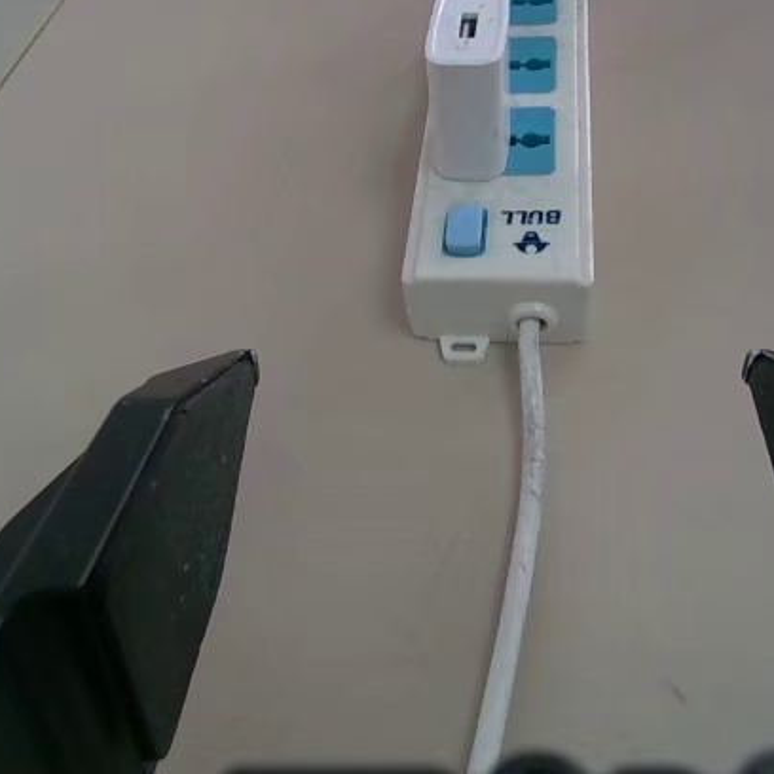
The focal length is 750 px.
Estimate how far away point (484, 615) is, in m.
0.198
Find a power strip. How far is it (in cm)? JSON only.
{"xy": [497, 253], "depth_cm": 22.7}
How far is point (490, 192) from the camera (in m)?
0.241
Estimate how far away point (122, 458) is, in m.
0.068
